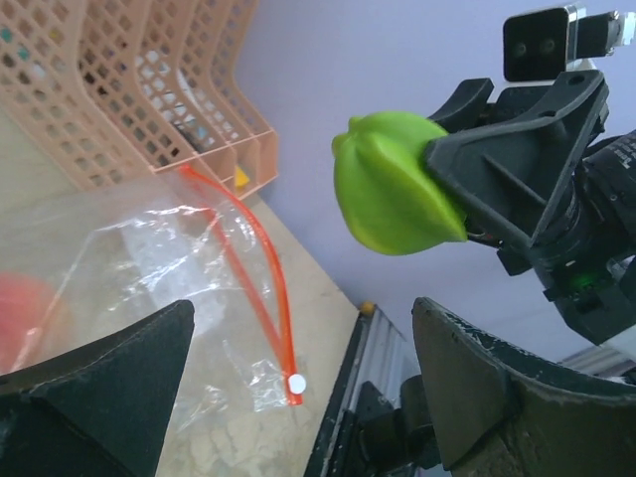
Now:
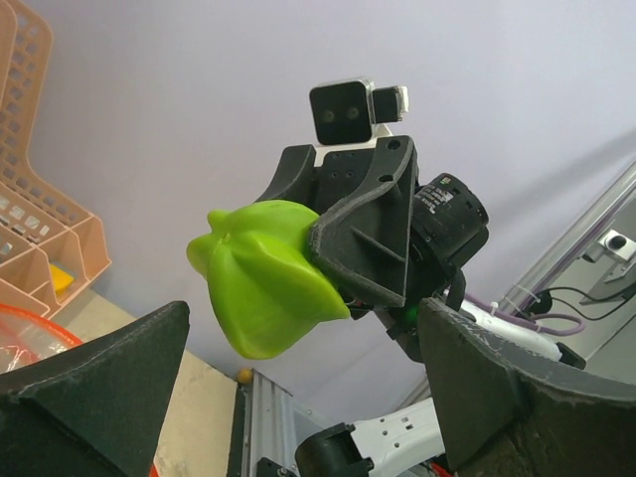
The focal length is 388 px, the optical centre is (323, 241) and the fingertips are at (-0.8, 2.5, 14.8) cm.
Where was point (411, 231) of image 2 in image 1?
[587, 182]
